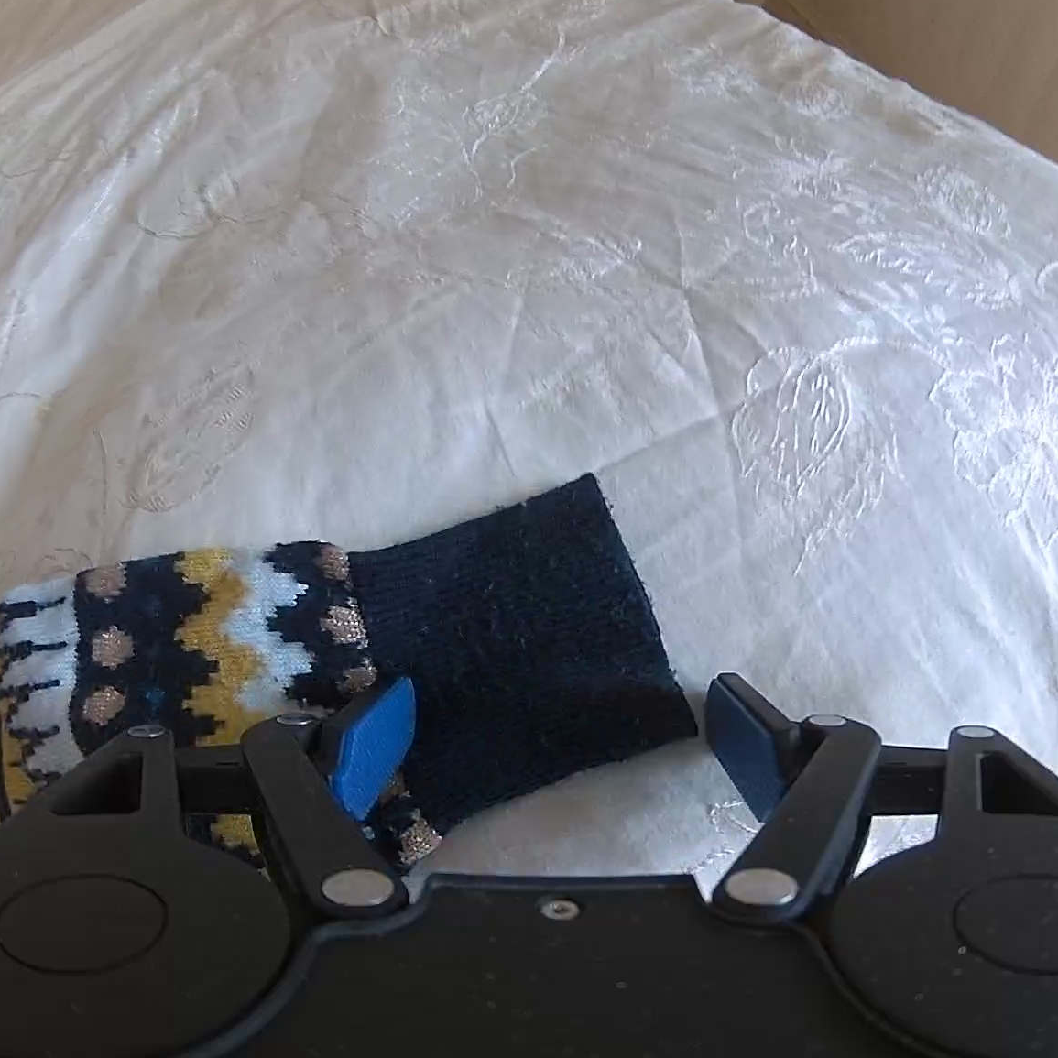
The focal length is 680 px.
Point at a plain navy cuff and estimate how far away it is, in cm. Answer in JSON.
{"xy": [529, 654], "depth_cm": 15.8}
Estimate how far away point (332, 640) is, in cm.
15.5
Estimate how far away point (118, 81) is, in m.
0.423
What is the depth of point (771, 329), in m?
0.207
